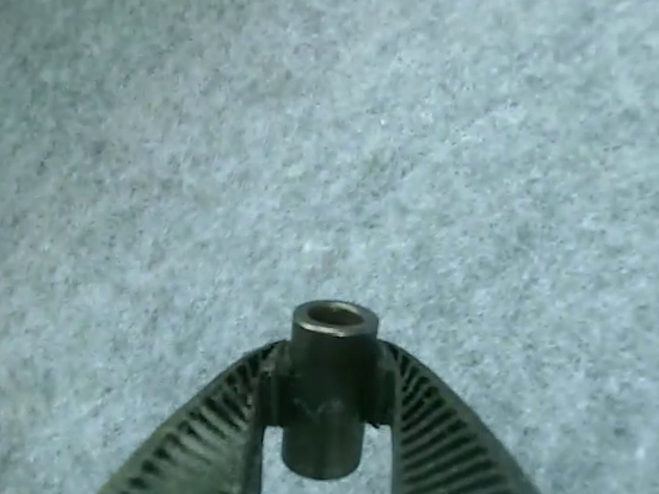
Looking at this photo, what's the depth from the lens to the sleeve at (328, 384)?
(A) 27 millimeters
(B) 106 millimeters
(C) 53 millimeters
(B)
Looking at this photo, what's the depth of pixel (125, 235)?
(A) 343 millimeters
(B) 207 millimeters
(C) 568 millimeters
(B)
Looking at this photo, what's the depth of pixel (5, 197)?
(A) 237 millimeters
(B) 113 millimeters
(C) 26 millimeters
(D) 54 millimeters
(A)
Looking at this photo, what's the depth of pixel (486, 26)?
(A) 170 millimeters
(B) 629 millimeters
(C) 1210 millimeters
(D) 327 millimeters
(A)
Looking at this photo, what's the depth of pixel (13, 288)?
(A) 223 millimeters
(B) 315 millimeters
(A)
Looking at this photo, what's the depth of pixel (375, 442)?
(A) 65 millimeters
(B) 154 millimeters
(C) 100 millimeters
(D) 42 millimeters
(B)
